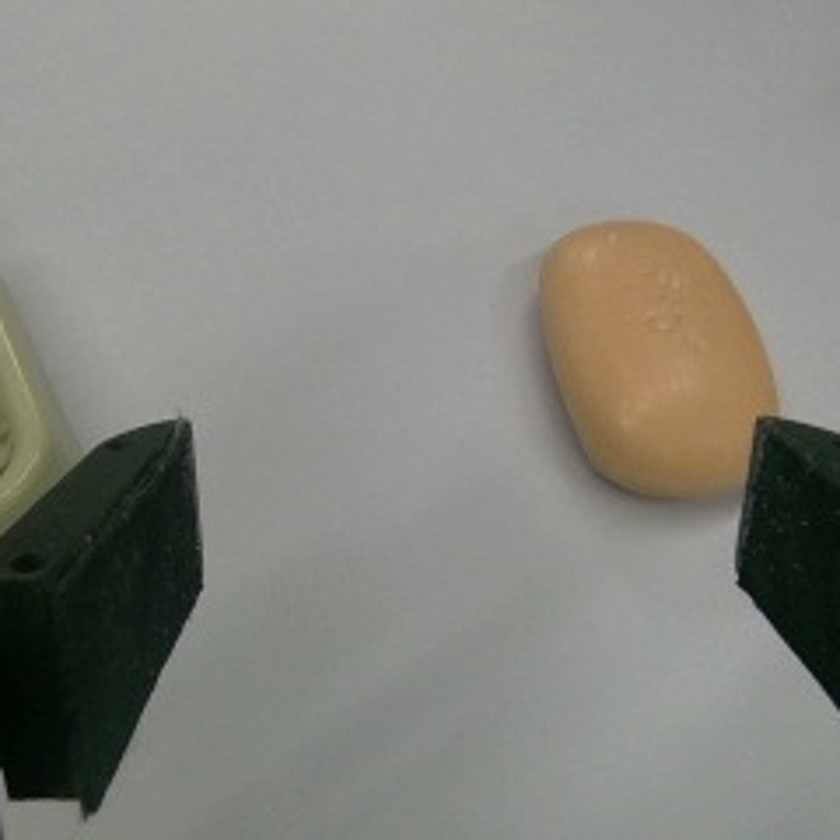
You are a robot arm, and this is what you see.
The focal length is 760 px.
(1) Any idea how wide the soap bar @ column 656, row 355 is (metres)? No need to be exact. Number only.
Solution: 0.06
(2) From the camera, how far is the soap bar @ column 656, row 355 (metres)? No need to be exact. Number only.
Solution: 0.19
